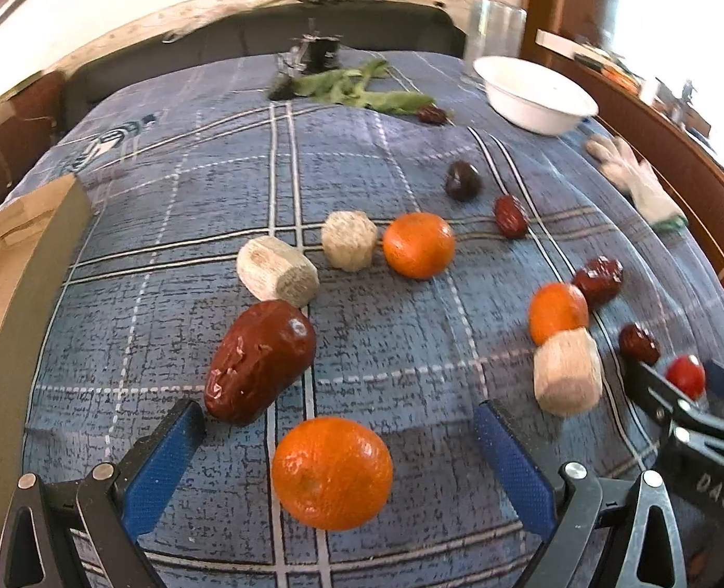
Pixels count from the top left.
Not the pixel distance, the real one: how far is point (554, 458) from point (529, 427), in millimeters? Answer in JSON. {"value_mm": 43}
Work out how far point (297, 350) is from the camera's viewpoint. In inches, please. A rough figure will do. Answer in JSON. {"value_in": 4}
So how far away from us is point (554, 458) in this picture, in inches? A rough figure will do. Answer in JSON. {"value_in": 3}
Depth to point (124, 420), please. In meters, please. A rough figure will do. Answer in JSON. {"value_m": 0.10}
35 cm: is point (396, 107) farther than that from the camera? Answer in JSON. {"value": false}
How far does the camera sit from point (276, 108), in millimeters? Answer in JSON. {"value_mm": 242}
